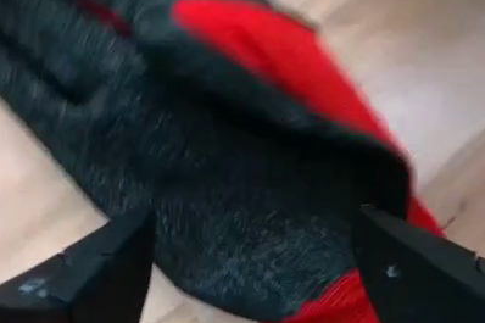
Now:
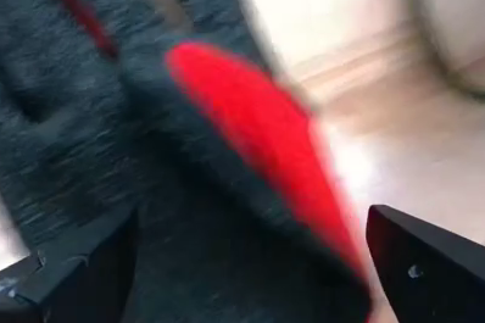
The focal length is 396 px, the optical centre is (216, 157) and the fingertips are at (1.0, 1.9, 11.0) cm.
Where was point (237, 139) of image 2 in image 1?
[250, 68]
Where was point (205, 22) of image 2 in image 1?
out of view
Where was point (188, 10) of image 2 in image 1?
out of view
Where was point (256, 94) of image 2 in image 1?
[258, 24]
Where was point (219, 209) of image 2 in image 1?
[252, 131]
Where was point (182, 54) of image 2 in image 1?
[181, 8]
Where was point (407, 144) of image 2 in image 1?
[415, 35]
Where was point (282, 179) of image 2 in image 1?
[298, 87]
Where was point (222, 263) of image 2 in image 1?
[270, 183]
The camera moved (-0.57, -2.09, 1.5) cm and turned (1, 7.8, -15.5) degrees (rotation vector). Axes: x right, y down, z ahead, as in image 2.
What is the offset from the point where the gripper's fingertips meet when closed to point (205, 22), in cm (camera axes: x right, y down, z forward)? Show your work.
In image 1: out of view, so can't triangulate
Depth by eye: about 13.2 cm
Right of the camera = (x - centre x) * depth / focal length = (205 - 216) * 13.2 / 396 = -0.4 cm
Down from the camera = (y - centre y) * depth / focal length = (22 - 157) * 13.2 / 396 = -4.5 cm
Offset = (right, down, depth) - fingertips = (-0.4, -4.5, 13.2) - (1.0, 1.9, 11.0) = (-1.4, -6.4, 2.2) cm
If I closed now, would that point be between the fingertips? no
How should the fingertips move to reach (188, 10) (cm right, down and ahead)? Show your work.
In image 1: out of view, so can't triangulate
Depth by eye: about 13.2 cm
Right of the camera = (x - centre x) * depth / focal length = (188 - 216) * 13.2 / 396 = -0.9 cm
Down from the camera = (y - centre y) * depth / focal length = (10 - 157) * 13.2 / 396 = -4.9 cm
Offset = (right, down, depth) - fingertips = (-0.9, -4.9, 13.2) - (1.0, 1.9, 11.0) = (-1.9, -6.8, 2.2) cm
If I closed now, would that point be between the fingertips? no
